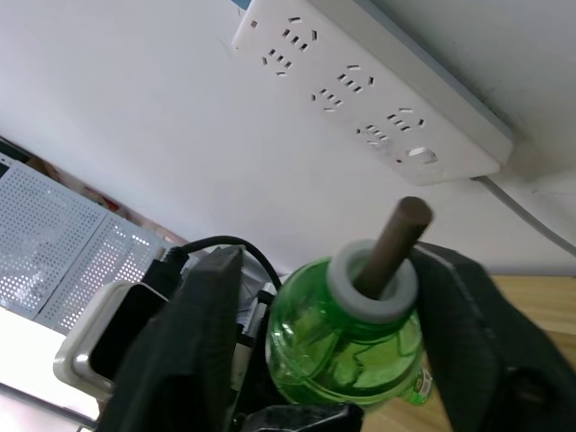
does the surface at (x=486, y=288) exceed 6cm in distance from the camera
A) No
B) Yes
B)
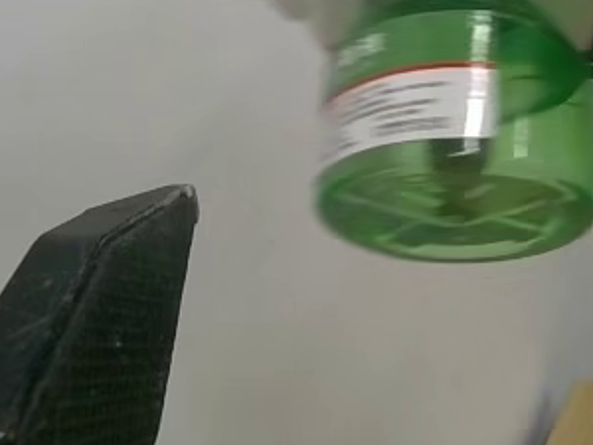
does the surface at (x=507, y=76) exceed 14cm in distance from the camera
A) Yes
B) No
B)
